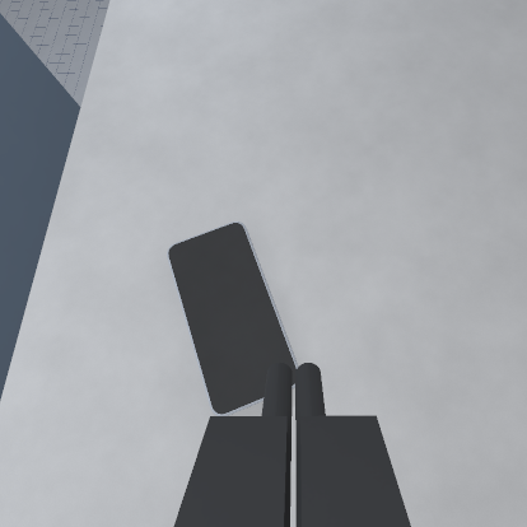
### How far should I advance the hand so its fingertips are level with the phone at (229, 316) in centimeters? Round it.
17 cm

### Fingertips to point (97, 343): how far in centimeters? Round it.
25 cm

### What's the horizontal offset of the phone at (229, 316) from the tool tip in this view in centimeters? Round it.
left 5 cm

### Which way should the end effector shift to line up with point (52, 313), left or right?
left

